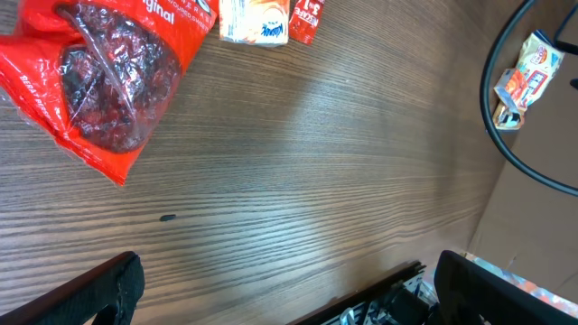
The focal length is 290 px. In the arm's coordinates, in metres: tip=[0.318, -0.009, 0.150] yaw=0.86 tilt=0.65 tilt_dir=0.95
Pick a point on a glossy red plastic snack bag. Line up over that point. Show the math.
Glossy red plastic snack bag: at (97, 55)
Where the gripper would land: (153, 136)
Error right in the image ≈ -0.030 m
Error up in the image ≈ 0.060 m
Image right, in the arm's axes = (cos(yaw), sin(yaw)) = (cos(0.86), sin(0.86)) = (0.652, 0.758)
Image up, in the arm's axes = (-sin(yaw), cos(yaw)) = (-0.758, 0.652)
Move = error right × image right + error up × image up = -0.030 × (0.652, 0.758) + 0.060 × (-0.758, 0.652) = (-0.065, 0.016) m
Target = tip + move = (0.318, -0.009) + (-0.065, 0.016) = (0.253, 0.007) m
Distance to move = √((-0.065)² + 0.016²) = 0.067 m
Already lined up (within 0.02 m)? 0.067 ≥ 0.02, so no
